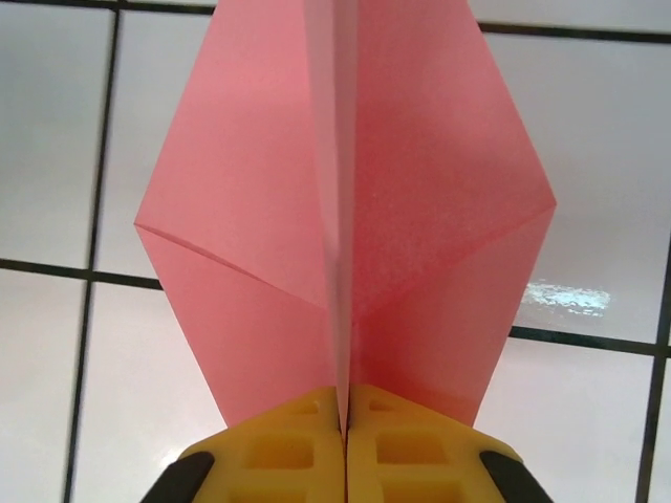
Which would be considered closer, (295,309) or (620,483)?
(295,309)

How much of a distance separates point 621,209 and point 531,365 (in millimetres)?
59

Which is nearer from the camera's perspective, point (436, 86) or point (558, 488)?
point (436, 86)

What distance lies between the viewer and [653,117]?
0.435ft

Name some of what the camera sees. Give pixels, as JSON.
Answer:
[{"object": "salmon-pink paper plane", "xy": [346, 200]}]

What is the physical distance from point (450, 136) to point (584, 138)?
0.061 m

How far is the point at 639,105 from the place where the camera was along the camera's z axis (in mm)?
133

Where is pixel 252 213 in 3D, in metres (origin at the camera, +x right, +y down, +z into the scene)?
(-0.021, -0.011, 0.106)

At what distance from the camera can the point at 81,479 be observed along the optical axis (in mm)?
154

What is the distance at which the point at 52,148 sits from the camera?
0.154 metres

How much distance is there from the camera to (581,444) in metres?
0.136

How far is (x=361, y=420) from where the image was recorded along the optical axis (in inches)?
2.88

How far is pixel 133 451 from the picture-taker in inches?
5.99

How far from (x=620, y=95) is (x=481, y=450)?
129 mm

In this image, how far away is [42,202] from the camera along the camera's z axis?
0.155 metres

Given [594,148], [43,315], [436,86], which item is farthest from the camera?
[43,315]

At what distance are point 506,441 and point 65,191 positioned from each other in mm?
182

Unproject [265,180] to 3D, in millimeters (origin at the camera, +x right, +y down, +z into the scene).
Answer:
(-18, -19, 105)
